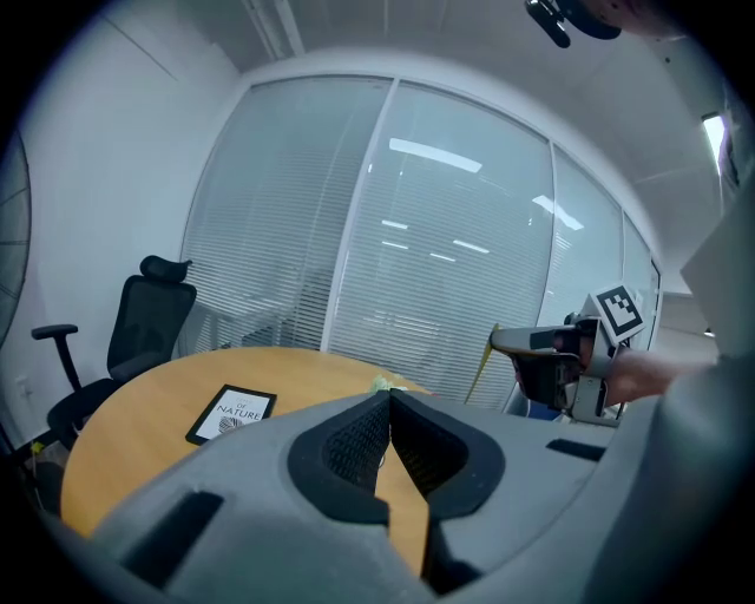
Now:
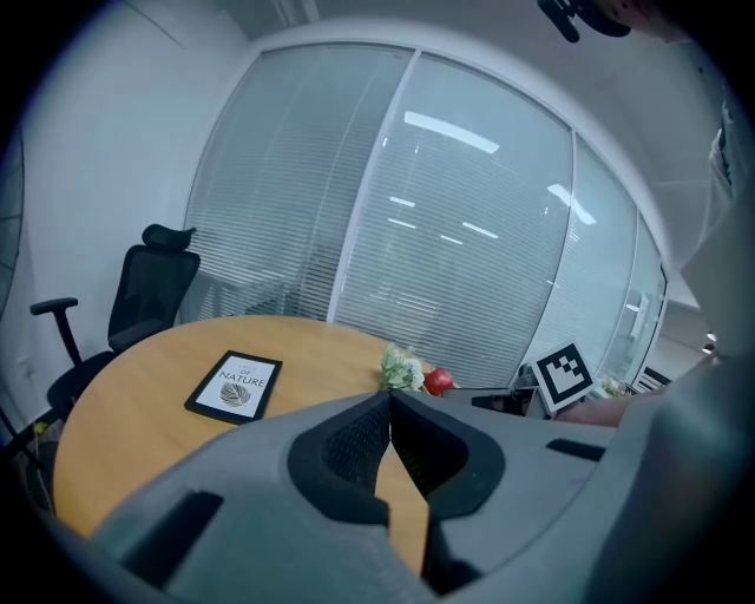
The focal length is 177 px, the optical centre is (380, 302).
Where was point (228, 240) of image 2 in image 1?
[223, 269]
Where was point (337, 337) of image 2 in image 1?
[332, 367]
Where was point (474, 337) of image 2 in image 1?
[472, 354]
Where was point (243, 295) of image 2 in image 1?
[239, 326]
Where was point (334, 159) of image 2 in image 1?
[322, 187]
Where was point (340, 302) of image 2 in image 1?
[334, 327]
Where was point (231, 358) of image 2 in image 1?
[228, 391]
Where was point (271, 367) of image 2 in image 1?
[266, 400]
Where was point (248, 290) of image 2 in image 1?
[243, 321]
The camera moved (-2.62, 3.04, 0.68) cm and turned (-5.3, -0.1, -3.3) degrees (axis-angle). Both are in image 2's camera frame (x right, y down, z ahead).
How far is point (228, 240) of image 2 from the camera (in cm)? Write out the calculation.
Same point in image 1: (223, 269)
Lens distortion: too large to triangulate
Depth by eye ≈ 73.2 cm
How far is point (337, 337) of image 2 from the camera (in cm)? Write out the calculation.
Same point in image 1: (332, 367)
Lens distortion: small
Corrected for the turn = (332, 367) rotated by (5.3, 0.1, 3.3) degrees = (331, 346)
Parallax in y = 346 − 337 = 9 px, too small to triangulate
Depth by eye ≈ 66.7 cm
